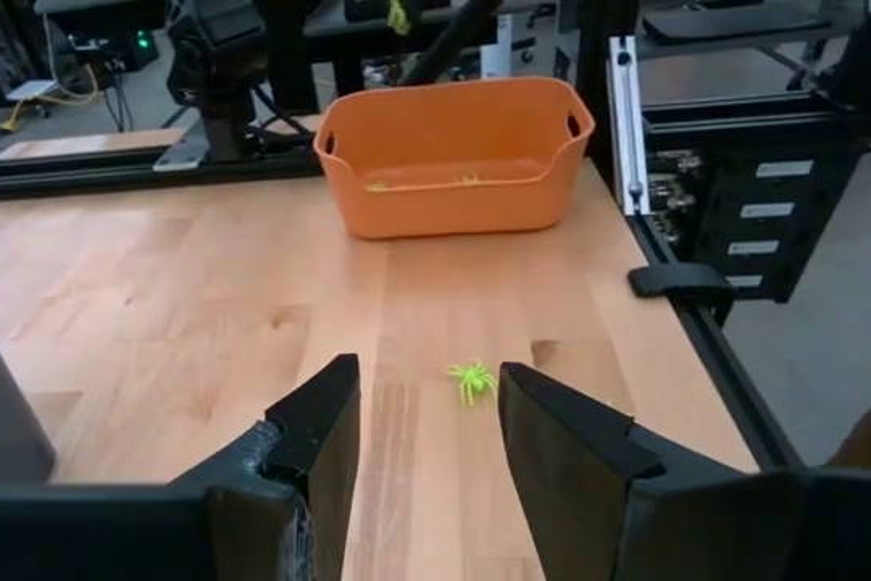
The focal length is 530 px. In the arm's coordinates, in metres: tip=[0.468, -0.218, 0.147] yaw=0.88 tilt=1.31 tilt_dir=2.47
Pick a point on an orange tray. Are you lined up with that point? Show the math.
Orange tray: pixel (452, 158)
Spot straight below the gripper: below the picture
Gap right in the picture ≈ 0.055 m
Gap up in the picture ≈ 0.404 m
Picture right, in the arm's axes = (cos(yaw), sin(yaw)) = (cos(0.88), sin(0.88)) = (0.637, 0.771)
Picture up, in the arm's axes = (-sin(yaw), cos(yaw)) = (-0.771, 0.637)
Move = gap right × picture right + gap up × picture up = 0.055 × (0.637, 0.771) + 0.404 × (-0.771, 0.637) = (-0.276, 0.300) m
Target = tip + move = (0.468, -0.218) + (-0.276, 0.300) = (0.192, 0.082) m
Distance to move = √((-0.276)² + 0.300²) = 0.408 m
Lined up (within 0.02 m)? 0.408 ≥ 0.02, so no
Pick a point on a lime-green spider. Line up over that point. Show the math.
Lime-green spider: pixel (476, 380)
Spot straight below the gripper: below the picture
Gap right in the picture ≈ 0.037 m
Gap up in the picture ≈ 0.138 m
Picture right, in the arm's axes = (cos(yaw), sin(yaw)) = (cos(0.88), sin(0.88)) = (0.637, 0.771)
Picture up, in the arm's axes = (-sin(yaw), cos(yaw)) = (-0.771, 0.637)
Move = gap right × picture right + gap up × picture up = 0.037 × (0.637, 0.771) + 0.138 × (-0.771, 0.637) = (-0.083, 0.116) m
Target = tip + move = (0.468, -0.218) + (-0.083, 0.116) = (0.385, -0.102) m
Distance to move = √((-0.083)² + 0.116²) = 0.143 m
Lined up before the move (within 0.02 m)? 0.143 ≥ 0.02, so no
